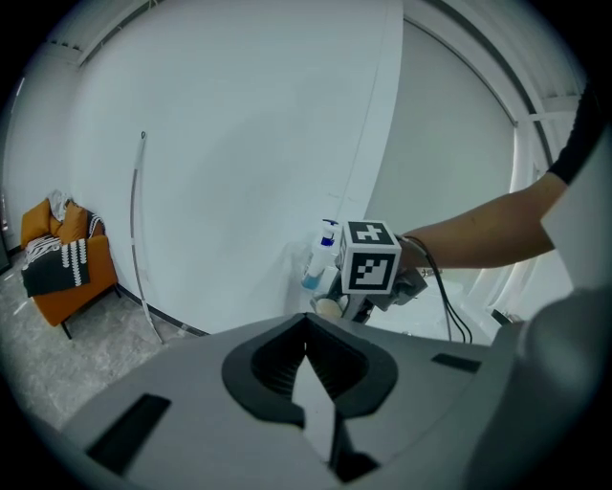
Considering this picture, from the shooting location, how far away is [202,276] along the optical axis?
1.891 ft

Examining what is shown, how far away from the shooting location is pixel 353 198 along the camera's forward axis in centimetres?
47.0

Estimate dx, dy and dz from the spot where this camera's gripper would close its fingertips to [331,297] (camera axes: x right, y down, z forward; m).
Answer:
(0.047, 0.062, 0.198)

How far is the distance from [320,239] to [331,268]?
181mm

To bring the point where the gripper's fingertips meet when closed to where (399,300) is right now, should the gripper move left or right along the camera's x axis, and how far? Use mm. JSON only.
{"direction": "right", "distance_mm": 148}

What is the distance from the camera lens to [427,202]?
0.642 meters

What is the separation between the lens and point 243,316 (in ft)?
2.145

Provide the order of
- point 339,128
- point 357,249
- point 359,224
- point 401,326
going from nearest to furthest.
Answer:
point 357,249 < point 359,224 < point 339,128 < point 401,326

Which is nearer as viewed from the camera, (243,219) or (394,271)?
(394,271)

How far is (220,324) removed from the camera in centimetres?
68.7

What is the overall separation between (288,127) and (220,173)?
0.280m

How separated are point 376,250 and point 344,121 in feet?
1.555

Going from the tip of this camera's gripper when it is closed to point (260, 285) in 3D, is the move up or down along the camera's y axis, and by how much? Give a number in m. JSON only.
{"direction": "down", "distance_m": 0.120}

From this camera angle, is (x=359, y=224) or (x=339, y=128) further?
(x=339, y=128)

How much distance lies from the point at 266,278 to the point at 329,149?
530 millimetres

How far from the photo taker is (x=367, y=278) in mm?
167

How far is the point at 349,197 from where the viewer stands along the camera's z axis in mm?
469

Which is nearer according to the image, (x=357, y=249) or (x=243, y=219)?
(x=357, y=249)

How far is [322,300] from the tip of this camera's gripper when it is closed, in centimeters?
20.6

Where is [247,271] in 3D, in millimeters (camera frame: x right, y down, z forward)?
(-245, 108, 564)

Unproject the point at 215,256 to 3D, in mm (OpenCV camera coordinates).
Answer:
(-380, 50, 543)

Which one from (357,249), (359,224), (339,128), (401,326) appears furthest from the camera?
(401,326)

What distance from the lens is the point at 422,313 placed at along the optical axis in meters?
0.479

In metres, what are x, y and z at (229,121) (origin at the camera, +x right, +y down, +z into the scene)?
(-0.265, -0.429, 0.372)

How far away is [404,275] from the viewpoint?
0.211 metres

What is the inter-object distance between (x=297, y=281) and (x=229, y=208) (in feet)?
1.187

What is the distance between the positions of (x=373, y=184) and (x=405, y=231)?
1.381 ft
